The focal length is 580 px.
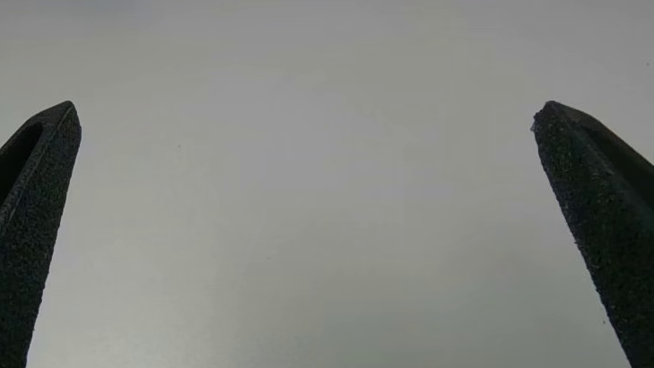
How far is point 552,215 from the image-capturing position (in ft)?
0.904

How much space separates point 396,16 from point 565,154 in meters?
0.312

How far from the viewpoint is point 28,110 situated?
34.3cm

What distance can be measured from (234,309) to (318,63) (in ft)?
0.598

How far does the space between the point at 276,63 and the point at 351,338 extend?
19.8 centimetres

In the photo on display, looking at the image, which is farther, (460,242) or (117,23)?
(117,23)

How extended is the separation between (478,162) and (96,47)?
10.72 inches

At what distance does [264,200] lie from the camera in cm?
28.5

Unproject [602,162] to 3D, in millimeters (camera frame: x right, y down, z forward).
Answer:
(45, -4, 102)

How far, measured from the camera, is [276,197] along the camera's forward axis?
0.939 feet

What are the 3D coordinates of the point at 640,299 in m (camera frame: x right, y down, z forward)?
(0.045, 0.017, 0.092)

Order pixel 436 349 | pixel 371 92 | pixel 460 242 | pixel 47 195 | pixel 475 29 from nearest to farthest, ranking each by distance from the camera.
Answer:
pixel 47 195
pixel 436 349
pixel 460 242
pixel 371 92
pixel 475 29

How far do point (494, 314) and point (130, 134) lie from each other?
0.698 ft

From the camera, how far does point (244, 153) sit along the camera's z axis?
1.017 ft

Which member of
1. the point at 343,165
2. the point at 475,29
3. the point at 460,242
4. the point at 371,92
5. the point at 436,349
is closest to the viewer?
the point at 436,349

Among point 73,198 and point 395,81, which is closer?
point 73,198

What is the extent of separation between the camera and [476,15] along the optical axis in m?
0.402

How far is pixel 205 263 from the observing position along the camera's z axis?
0.260m

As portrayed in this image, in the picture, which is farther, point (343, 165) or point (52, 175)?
point (343, 165)

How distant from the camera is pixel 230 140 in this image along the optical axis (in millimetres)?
318

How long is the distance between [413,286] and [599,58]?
0.676 feet

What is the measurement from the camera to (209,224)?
0.902 ft

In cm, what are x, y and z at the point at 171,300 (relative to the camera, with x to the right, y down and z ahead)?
(-6.7, 5.0, 24.7)
